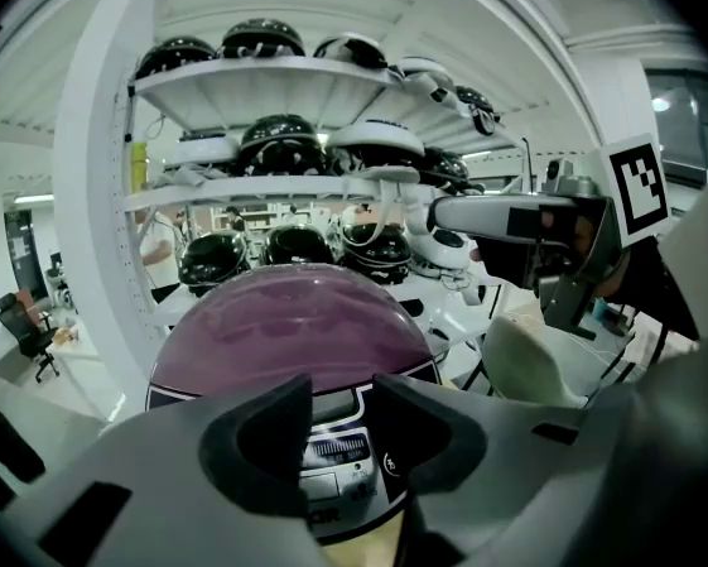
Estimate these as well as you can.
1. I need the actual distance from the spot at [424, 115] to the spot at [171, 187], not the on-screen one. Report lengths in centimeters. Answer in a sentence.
A string stretched from the spot at [424, 115] to the spot at [171, 187] would measure 112.2 cm.
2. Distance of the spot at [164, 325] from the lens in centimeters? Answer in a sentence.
The spot at [164, 325] appears at a camera distance of 52.0 cm.
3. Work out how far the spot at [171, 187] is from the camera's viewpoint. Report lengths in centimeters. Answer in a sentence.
The scene depth at the spot at [171, 187] is 39.2 cm.
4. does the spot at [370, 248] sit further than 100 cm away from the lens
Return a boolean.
false
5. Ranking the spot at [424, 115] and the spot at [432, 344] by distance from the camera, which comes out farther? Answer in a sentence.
Of the spot at [424, 115] and the spot at [432, 344], the camera is farther from the spot at [432, 344].
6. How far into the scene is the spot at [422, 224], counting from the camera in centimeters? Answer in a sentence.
The spot at [422, 224] appears at a camera distance of 65.8 cm.
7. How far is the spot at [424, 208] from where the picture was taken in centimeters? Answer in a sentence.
The spot at [424, 208] appears at a camera distance of 66.5 cm.
